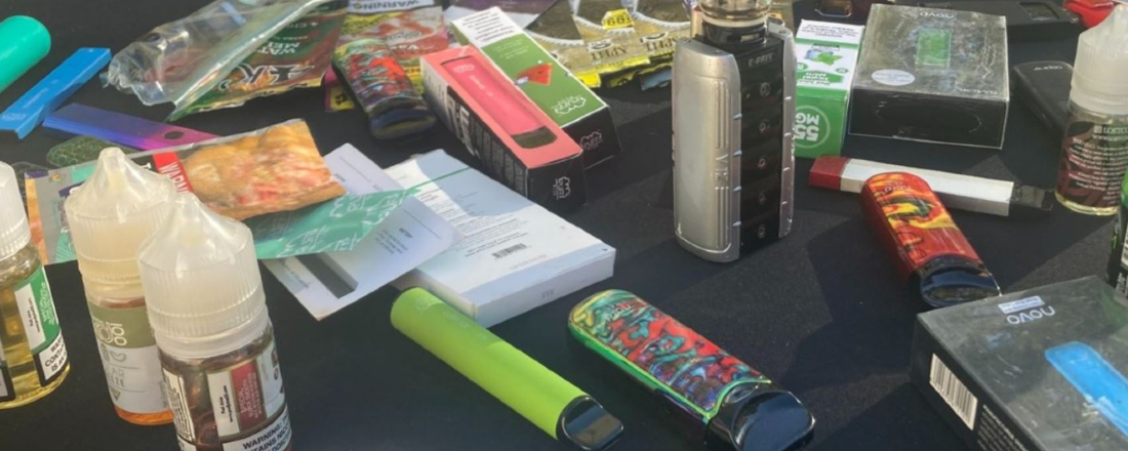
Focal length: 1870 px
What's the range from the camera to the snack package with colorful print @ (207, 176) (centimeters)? Approx. 70 centimeters.
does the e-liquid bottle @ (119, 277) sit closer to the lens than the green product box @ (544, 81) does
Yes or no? Yes.
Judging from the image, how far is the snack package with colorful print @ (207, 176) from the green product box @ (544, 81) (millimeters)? Approx. 147 millimeters.
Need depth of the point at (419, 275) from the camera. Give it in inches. Approx. 26 inches.
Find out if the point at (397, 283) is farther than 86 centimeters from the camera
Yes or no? No.
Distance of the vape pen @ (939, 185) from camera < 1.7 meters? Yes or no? Yes.
